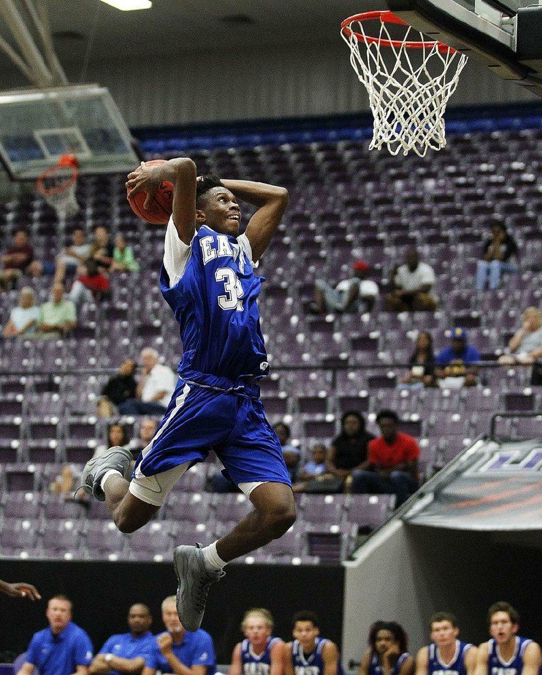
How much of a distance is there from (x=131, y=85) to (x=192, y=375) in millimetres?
21639

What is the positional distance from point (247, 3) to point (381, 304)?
892 centimetres

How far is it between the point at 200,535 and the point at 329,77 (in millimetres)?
15676

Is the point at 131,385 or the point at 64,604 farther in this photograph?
the point at 131,385

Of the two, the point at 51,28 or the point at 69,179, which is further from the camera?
the point at 51,28

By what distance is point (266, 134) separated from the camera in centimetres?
2470

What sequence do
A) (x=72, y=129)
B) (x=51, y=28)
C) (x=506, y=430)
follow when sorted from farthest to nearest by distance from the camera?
(x=51, y=28)
(x=72, y=129)
(x=506, y=430)

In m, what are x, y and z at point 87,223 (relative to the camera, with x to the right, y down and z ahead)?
(-3.10, -1.92, 20.39)

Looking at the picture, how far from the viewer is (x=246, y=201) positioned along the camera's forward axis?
5473mm

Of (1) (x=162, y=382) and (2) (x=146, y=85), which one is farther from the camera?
(2) (x=146, y=85)

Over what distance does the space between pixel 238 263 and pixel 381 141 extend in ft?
4.78

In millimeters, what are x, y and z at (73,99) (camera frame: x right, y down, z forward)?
(-3041, -3656, 18562)

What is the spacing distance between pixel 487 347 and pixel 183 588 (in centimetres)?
897

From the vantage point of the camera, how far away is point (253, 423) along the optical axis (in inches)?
204

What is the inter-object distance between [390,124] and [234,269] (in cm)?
179

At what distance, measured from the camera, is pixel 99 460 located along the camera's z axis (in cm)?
562

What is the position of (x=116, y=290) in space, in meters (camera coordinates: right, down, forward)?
(-2.18, -0.67, 17.06)

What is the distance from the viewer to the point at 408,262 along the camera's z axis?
48.4 feet

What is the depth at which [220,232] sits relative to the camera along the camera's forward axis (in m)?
5.26

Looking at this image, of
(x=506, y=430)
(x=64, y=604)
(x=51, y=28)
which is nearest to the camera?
(x=64, y=604)

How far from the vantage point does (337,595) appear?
385 inches

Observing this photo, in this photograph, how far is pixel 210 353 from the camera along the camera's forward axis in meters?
5.12

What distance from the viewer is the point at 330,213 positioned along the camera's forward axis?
61.2 feet
